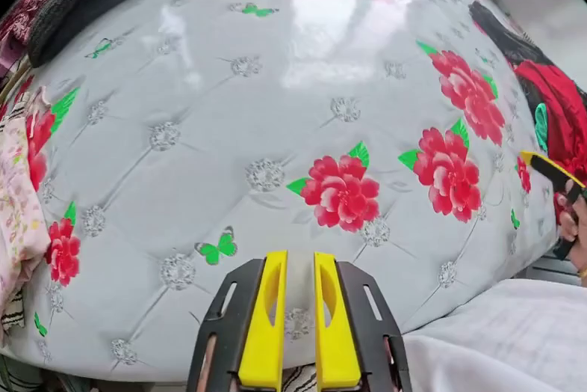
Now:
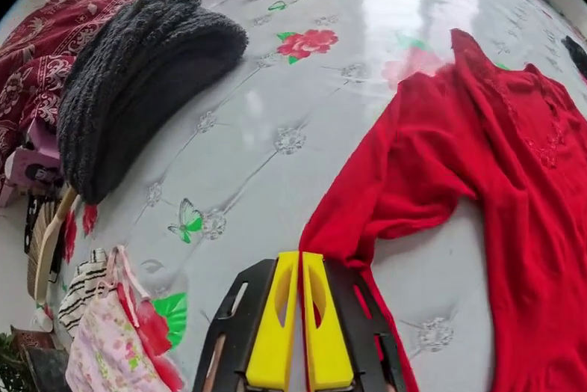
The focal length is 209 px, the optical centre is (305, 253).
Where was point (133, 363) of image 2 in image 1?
[17, 160]
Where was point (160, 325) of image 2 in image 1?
[51, 124]
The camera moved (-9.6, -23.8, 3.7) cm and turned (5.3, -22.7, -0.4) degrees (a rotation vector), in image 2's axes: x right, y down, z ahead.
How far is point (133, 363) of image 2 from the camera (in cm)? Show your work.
Same point in image 1: (17, 160)
Lens distortion: too large to triangulate
Estimated depth ≈ 17.8 cm
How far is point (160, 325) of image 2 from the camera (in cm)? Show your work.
Same point in image 1: (51, 124)
Lens distortion: too large to triangulate
Estimated depth ≈ 20.0 cm
